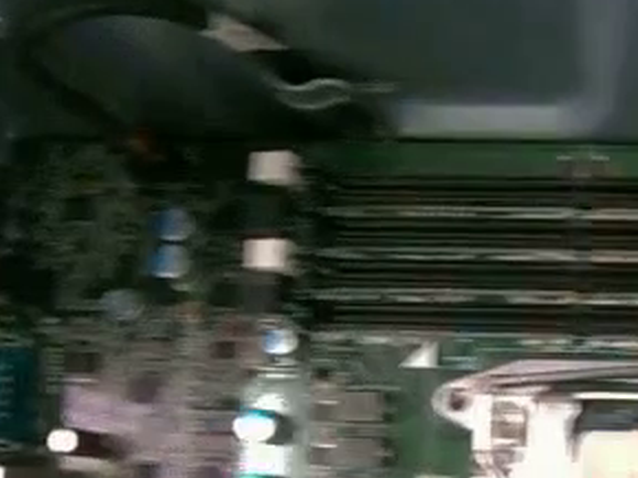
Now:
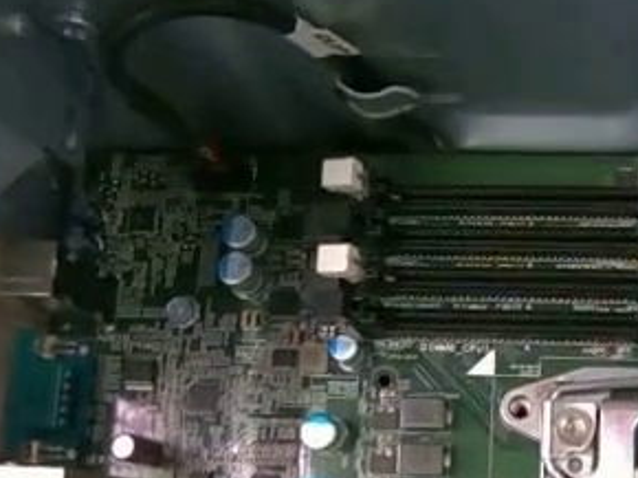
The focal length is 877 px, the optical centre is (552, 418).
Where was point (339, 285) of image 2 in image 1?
[275, 279]
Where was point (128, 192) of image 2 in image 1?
[65, 182]
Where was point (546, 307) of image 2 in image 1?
[483, 299]
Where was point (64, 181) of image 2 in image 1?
[0, 171]
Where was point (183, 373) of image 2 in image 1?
[123, 365]
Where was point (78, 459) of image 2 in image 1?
[22, 451]
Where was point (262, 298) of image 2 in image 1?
[202, 290]
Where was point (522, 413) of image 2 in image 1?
[460, 405]
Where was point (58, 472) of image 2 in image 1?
out of view
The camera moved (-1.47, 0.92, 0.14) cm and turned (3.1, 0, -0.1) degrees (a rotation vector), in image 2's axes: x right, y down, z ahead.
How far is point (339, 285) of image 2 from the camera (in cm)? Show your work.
In image 1: (275, 279)
Lens distortion: small
Without the rotation = (275, 279) rotated by (-3.1, 0, 0.1) degrees = (277, 327)
Shift in x = 277 - 339 = -62 px
Pixels from centre = 277 - 552 = -275 px
Depth = (focal length × move right - pixels from centre × move ahead) / shift = (877 × (-1.47) - (-275) × 0.14) / (-62) = (-1289.19 - (-38.5)) / (-62) = -1250.69 / (-62) = 20.2 cm
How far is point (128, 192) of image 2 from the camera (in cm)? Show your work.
In image 1: (65, 182)
Lens distortion: small
Without the rotation = (65, 182) rotated by (-3.1, 0, 0.1) degrees = (72, 231)
Shift in x = 72 - 128 = -56 px
Pixels from centre = 72 - 552 = -480 px
Depth = (focal length × move right - pixels from centre × move ahead) / shift = (877 × (-1.47) - (-480) × 0.14) / (-56) = (-1289.19 - (-67.2)) / (-56) = -1221.99 / (-56) = 21.8 cm
